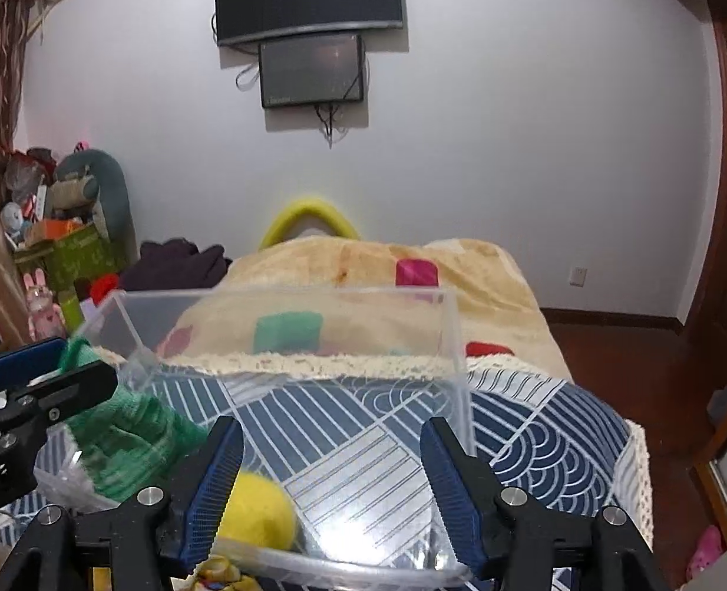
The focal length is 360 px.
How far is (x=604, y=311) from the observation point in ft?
5.378

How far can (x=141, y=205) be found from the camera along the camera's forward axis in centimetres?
150.1

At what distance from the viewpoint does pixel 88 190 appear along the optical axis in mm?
1248

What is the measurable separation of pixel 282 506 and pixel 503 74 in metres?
1.583

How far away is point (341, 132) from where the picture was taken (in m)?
1.366

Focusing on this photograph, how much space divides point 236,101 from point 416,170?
800 mm

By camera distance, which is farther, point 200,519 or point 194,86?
point 194,86

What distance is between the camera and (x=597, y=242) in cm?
148.6

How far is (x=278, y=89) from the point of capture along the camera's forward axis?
4.016 ft

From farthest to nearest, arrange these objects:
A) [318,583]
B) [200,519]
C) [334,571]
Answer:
[318,583], [334,571], [200,519]

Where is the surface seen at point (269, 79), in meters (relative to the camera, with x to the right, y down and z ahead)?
(-0.338, -0.853, 1.205)

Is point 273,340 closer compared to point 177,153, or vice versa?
point 273,340

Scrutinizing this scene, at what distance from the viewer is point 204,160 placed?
1416 mm

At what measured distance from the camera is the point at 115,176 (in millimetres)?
1334

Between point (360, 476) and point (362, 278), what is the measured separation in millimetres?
540

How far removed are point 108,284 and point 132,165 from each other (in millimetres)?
791

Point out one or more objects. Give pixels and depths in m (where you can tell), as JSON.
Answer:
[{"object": "cream blanket", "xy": [363, 270], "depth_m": 0.725}, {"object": "bin", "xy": [452, 358]}, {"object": "yellow soft ball", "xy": [260, 512], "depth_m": 0.139}]

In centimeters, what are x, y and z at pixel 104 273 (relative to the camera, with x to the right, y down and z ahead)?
(-117.5, -13.7, 136.2)
